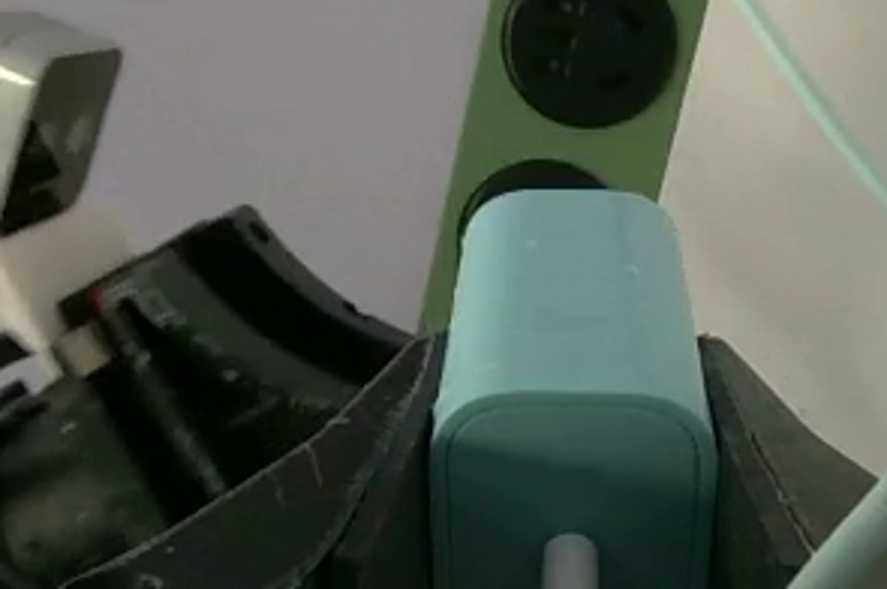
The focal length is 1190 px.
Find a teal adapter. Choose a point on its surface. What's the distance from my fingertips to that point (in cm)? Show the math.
Where the fingertips would meet: at (572, 366), depth ≈ 14.9 cm
Teal adapter: at (569, 416), depth ≈ 11.1 cm
Forward = object depth - fingertip depth = 11.1 - 14.9 = -3.8 cm
Right of the fingertips ≈ 0.0 cm
Down from the fingertips ≈ 0.0 cm
Distance = √(forward² + right² + down²) = √((-3.8)² + 0.0² + 0.0²) = 3.8 cm
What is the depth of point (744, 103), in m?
0.443
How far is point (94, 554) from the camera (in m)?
0.253
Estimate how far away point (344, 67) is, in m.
0.605
